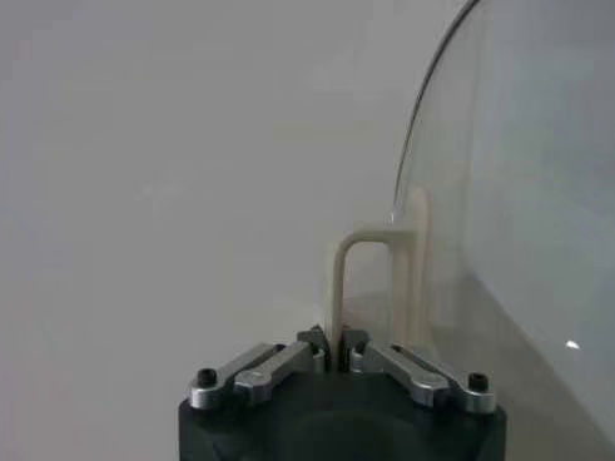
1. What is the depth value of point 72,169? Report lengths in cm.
56.2 centimetres.
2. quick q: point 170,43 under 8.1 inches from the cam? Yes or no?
No.
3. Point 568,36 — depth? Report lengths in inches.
13.5 inches.
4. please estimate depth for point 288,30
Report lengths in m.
0.499 metres.
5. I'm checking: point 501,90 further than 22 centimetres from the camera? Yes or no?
Yes.
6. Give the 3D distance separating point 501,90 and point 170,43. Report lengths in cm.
39.6 centimetres.
